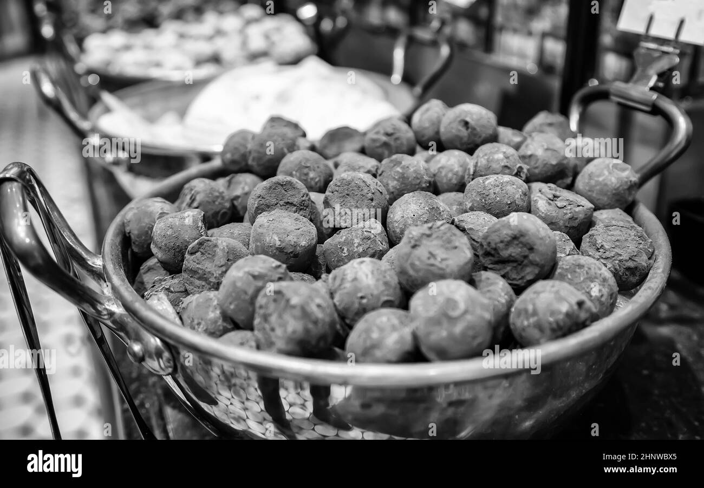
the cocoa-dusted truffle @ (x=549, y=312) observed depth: 13.4 in
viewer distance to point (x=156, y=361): 13.9 in
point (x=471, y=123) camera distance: 18.1 in
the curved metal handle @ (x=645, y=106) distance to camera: 18.5 in
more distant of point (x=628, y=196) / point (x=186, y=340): Point (x=628, y=196)
